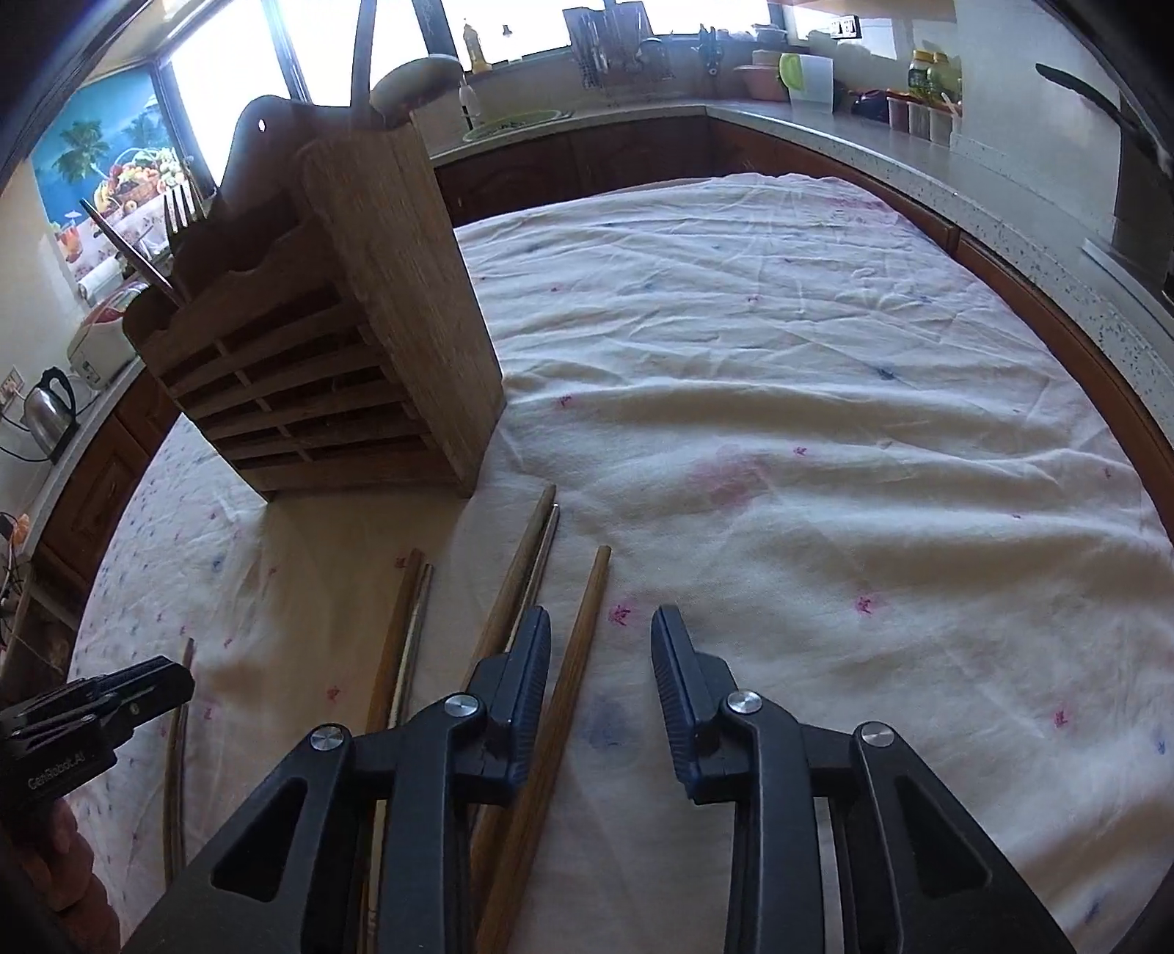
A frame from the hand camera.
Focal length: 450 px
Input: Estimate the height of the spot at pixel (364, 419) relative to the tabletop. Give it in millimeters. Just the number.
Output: 42
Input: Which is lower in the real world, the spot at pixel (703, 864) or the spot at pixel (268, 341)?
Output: spot at pixel (703, 864)
